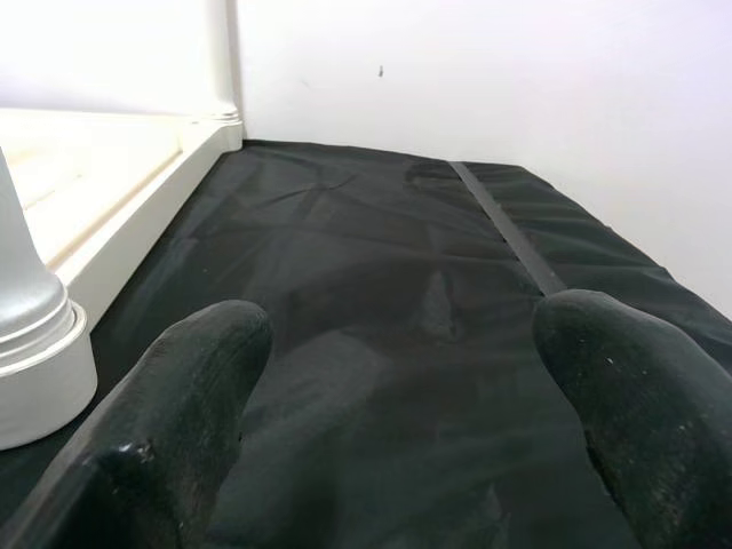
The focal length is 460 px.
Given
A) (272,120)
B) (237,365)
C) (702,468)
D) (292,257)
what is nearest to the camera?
(702,468)

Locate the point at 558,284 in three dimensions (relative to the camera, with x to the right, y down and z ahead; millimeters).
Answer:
(149, 11, 346)

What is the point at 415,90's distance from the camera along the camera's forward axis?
607 millimetres

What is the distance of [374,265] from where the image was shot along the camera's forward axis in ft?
1.103

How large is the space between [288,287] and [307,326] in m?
0.046

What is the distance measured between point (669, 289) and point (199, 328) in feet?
1.284

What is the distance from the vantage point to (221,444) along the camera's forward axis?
75 millimetres

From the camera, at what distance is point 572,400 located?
3.50 inches

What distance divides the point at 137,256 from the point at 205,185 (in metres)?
0.175

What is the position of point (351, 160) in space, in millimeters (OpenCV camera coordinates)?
(-14, -139, 585)

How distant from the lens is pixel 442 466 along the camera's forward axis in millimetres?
181

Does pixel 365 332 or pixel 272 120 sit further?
pixel 272 120

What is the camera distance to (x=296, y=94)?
1.994 ft

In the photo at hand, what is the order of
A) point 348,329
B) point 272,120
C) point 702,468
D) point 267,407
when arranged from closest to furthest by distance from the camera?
1. point 702,468
2. point 267,407
3. point 348,329
4. point 272,120

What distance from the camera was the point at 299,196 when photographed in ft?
1.500

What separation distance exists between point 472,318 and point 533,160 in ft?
1.441

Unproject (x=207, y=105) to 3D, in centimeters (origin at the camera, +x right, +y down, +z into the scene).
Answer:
(-20.2, -21.4, 59.6)

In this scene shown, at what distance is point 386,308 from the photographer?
287 millimetres

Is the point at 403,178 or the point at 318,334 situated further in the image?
the point at 403,178

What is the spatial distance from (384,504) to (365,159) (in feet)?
1.593

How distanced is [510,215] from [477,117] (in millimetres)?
215

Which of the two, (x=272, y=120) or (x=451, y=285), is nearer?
(x=451, y=285)

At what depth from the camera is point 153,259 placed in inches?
12.67
